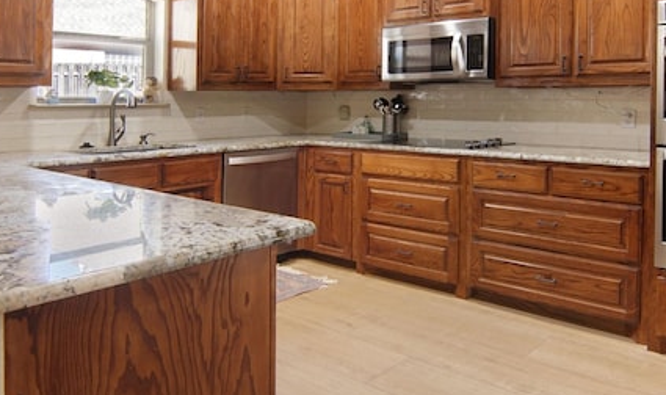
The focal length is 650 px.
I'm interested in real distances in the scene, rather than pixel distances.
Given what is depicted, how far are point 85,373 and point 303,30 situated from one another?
409cm

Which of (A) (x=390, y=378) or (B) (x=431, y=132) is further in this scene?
(B) (x=431, y=132)

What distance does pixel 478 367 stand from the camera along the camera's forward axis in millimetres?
2942

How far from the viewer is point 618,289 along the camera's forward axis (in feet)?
10.8

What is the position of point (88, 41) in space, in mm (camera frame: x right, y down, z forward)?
(-1620, -1036, 4315)

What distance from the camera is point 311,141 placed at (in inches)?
184

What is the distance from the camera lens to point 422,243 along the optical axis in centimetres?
411

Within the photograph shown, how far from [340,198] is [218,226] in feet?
10.3

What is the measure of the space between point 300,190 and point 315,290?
92 cm

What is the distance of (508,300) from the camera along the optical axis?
3851 mm

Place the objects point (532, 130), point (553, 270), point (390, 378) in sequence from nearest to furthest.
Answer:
point (390, 378) < point (553, 270) < point (532, 130)

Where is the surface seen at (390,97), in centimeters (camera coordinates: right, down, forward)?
(45, -78, 501)

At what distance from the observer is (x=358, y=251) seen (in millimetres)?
4485

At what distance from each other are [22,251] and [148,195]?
2.34 ft

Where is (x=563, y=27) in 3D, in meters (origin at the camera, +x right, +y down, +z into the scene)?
(1.33, -0.98, 3.67)

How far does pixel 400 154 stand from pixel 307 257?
1237mm

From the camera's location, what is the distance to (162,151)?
3.91 metres

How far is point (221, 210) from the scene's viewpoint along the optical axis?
1.65 meters

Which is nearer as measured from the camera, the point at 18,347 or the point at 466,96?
the point at 18,347

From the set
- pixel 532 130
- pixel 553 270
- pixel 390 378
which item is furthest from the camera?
pixel 532 130

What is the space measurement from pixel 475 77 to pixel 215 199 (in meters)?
1.84

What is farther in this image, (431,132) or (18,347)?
(431,132)

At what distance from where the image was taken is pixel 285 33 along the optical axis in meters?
4.93
